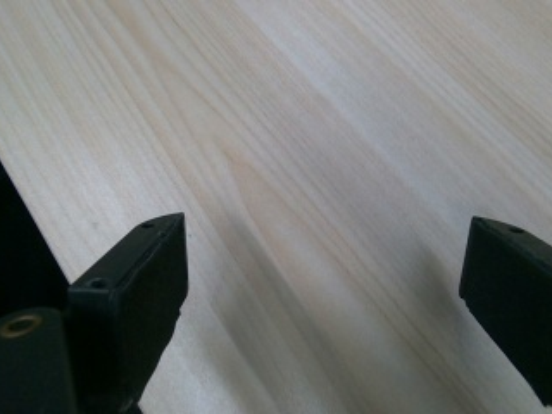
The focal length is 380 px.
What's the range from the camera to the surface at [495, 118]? 126 millimetres
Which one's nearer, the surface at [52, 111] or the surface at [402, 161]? the surface at [402, 161]
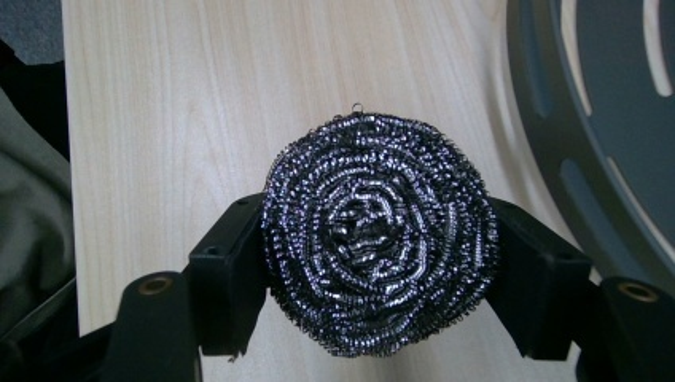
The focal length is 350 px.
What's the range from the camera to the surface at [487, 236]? 67 millimetres
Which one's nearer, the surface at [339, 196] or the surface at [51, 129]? the surface at [339, 196]
